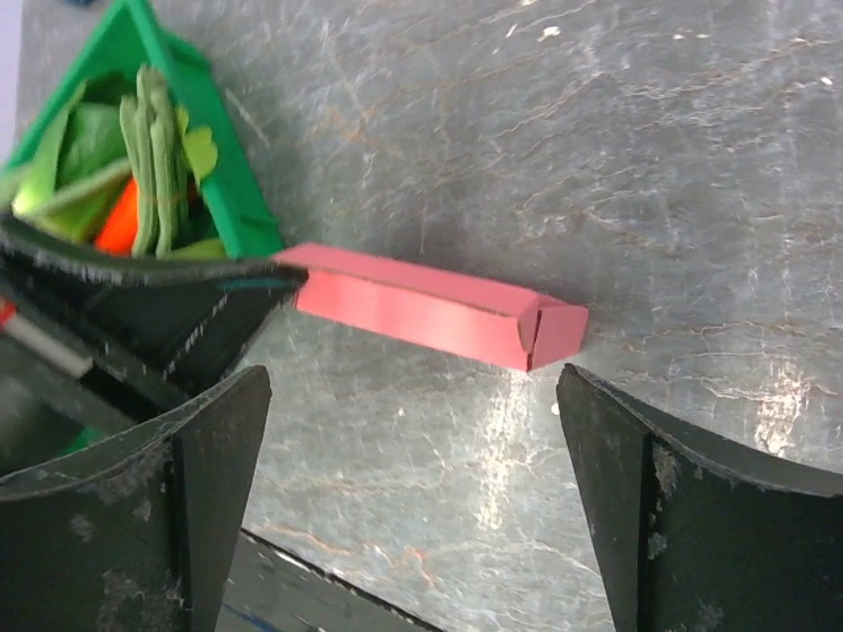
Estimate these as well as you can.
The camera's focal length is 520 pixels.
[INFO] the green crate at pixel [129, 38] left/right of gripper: Left.
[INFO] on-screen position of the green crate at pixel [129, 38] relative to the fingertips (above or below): Above.
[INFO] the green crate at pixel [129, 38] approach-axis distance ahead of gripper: 328 mm.
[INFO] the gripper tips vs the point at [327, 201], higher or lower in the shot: Lower.
